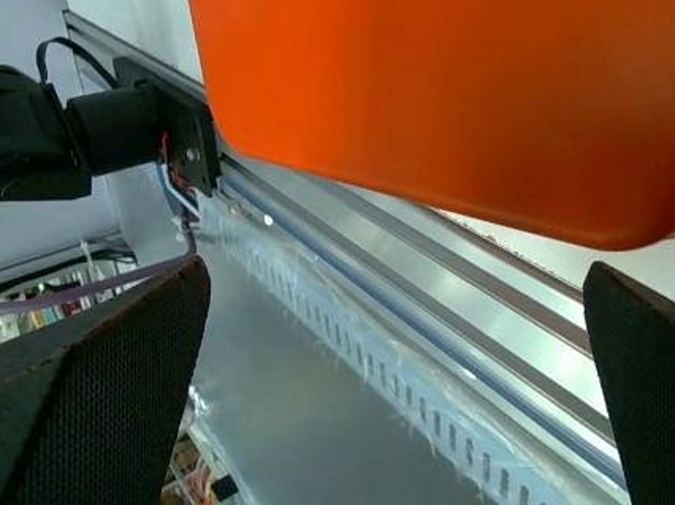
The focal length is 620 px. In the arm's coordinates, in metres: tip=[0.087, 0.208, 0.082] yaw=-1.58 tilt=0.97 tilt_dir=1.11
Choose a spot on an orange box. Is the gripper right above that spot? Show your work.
Orange box: pixel (582, 34)
Where the gripper would land: (583, 192)
Gap right in the picture ≈ 0.040 m
Gap up in the picture ≈ 0.065 m
Picture right, in the arm's axes = (cos(yaw), sin(yaw)) = (cos(-1.58), sin(-1.58)) = (-0.009, -1.000)
Picture up, in the arm's axes = (-sin(yaw), cos(yaw)) = (1.000, -0.009)
Move = gap right × picture right + gap up × picture up = 0.040 × (-0.009, -1.000) + 0.065 × (1.000, -0.009) = (0.065, -0.041) m
Goal = tip + move = (0.087, 0.208) + (0.065, -0.041) = (0.152, 0.167) m
Length of the move = √(0.065² + (-0.041)²) = 0.077 m
Lined up (within 0.02 m)? 0.077 ≥ 0.02, so no
